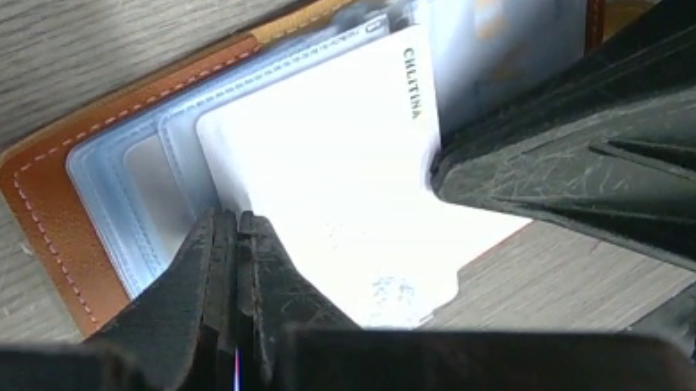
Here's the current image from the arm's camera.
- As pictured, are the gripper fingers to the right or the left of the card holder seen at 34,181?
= right
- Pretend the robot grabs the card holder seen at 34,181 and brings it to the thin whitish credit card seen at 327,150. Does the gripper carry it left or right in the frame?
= right
